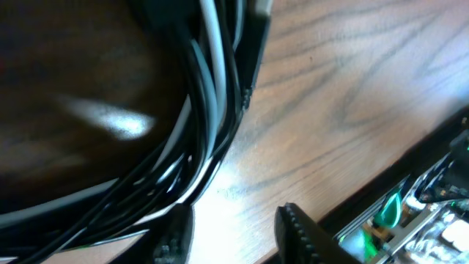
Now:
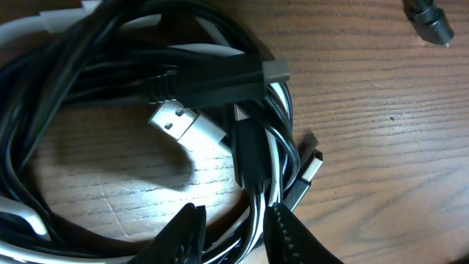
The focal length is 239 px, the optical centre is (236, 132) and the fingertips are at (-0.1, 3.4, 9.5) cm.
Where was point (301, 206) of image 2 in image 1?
[271, 85]
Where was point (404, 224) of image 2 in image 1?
[388, 97]
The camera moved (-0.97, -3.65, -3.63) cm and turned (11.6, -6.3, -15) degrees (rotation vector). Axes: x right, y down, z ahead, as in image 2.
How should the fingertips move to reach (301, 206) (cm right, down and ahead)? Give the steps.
In image 1: (271, 85)
Lens distortion: small
Without the rotation = (271, 85) rotated by (-11.6, 6.3, 15) degrees = (302, 147)
Disparity in y = 147 − 206 = -59 px
Pixels from centre = 147 − 132 = 15 px
Depth = (focal length × move down − pixels from centre × move ahead) / disparity = (239 × (-3.65) − 15 × (-3.63)) / (-59) = (-872.35 − (-54.45)) / (-59) = -817.9 / (-59) = 13.9 cm
Right of the camera = (x − centre x) × depth / focal length = (301 − 236) × 13.9 / 239 = 3.8 cm
Down from the camera = (y − centre y) × depth / focal length = (206 − 132) × 13.9 / 239 = 4.3 cm
Offset = (right, down, depth) − fingertips = (3.8, 4.3, 13.9) − (-0.1, 3.4, 9.5) = (3.9, 0.9, 4.4) cm
Would the fingertips close on that exact spot? no
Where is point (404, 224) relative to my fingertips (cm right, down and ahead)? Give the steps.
In image 1: (388, 97)
Lens distortion: small
Without the rotation = (388, 97) rotated by (-11.6, 6.3, 15) degrees = (427, 192)
Disparity in y = 192 − 224 = -32 px
Pixels from centre = 192 − 132 = 60 px
Depth = (focal length × move down − pixels from centre × move ahead) / disparity = (239 × (-3.65) − 60 × (-3.63)) / (-32) = (-872.35 − (-217.8)) / (-32) = -654.55 / (-32) = 20.5 cm
Right of the camera ≈ 14.6 cm
Down from the camera ≈ 8.0 cm
Offset = (right, down, depth) − fingertips = (14.6, 8.0, 20.5) − (-0.1, 3.4, 9.5) = (14.7, 4.6, 11.0) cm
Would the fingertips close on that exact spot? no
